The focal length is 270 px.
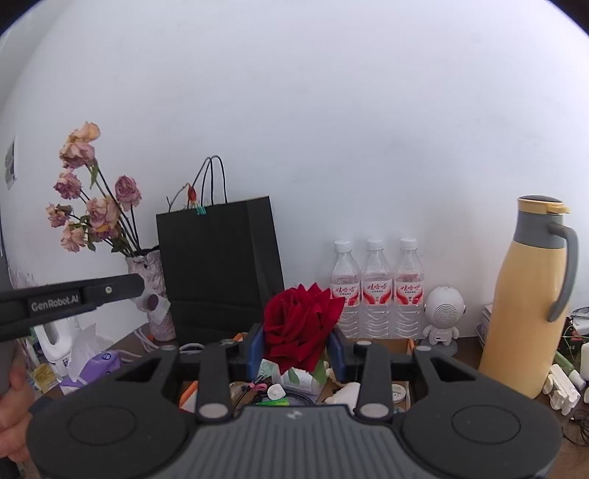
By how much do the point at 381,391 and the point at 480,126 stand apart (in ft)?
1.829

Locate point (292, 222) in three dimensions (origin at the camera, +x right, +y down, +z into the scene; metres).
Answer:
(-0.007, -0.089, 0.564)

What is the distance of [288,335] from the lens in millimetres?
127

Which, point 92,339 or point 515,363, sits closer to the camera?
point 515,363

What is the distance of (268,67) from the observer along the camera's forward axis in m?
0.478

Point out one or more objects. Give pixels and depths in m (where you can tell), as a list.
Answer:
- table [574, 453]
- black paper bag [221, 269]: 0.517 m
- yellow thermos [530, 299]
- red rose [300, 326]: 0.128 m
- cardboard box [188, 396]

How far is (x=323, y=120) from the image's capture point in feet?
1.589

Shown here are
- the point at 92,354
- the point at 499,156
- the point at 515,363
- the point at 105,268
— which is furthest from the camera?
the point at 105,268

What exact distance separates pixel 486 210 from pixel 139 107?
0.906 meters

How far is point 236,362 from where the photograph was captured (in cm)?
9.1

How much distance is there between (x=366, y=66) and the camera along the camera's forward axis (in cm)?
42.3

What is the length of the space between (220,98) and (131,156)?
33.1 centimetres

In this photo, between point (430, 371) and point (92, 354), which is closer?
point (430, 371)

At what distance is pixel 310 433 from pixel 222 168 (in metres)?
0.605

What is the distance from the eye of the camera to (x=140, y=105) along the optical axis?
0.591 m

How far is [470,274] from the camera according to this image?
48.0cm

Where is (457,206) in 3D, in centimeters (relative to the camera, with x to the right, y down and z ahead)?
(31.3, -11.4, 45.3)

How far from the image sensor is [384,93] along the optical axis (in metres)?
0.432
